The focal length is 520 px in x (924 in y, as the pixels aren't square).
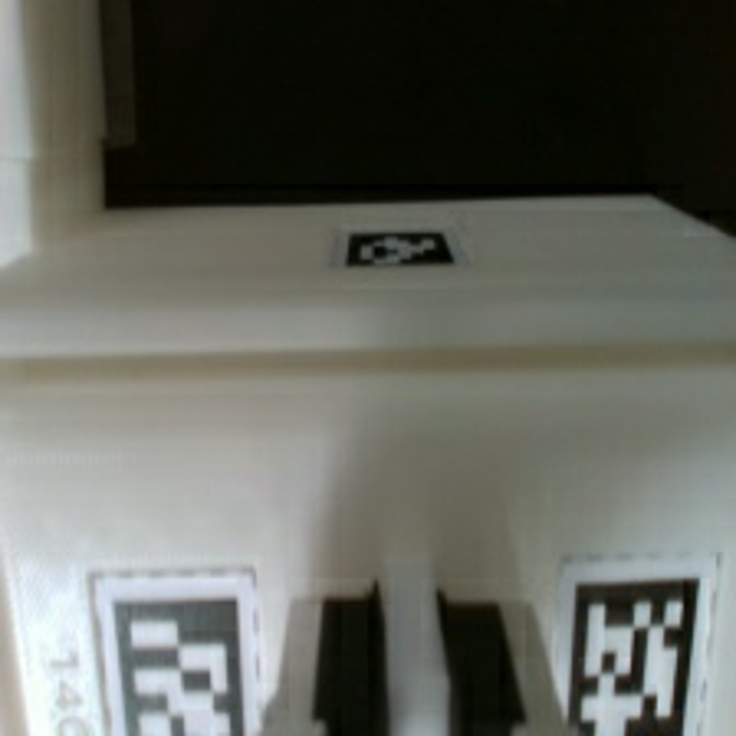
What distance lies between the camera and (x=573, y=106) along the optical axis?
125 mm

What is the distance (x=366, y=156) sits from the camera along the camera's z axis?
12.7cm

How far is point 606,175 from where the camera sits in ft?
0.420

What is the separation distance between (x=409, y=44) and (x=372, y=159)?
1.7cm

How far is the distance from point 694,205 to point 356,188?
0.275 feet

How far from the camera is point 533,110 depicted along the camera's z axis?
125 mm

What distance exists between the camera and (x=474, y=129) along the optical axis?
126 mm

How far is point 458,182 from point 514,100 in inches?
0.66

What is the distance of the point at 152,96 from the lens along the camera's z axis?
125mm

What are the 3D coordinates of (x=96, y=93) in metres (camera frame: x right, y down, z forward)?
(-0.064, -0.035, 0.121)

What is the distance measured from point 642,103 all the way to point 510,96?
0.103 ft

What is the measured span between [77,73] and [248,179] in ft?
0.124

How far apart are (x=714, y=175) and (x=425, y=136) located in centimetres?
7.1

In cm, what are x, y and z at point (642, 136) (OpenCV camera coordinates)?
(6.5, -3.1, 12.6)

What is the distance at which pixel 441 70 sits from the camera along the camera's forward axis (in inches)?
4.88

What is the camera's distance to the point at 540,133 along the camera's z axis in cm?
12.6

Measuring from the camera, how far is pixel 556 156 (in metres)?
0.127

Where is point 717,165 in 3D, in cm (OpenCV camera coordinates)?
(8.4, -2.7, 12.7)
